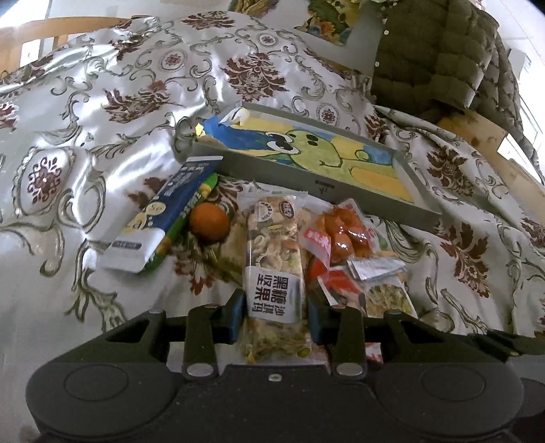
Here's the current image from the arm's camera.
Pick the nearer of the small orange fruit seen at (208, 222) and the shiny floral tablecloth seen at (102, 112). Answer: The small orange fruit is in front.
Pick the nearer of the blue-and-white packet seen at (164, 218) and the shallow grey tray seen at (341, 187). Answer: The blue-and-white packet is in front.
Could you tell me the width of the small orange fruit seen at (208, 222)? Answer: Somewhere near 3.3cm.
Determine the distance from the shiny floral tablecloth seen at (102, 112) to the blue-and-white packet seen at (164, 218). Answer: My estimate is 27.5cm.
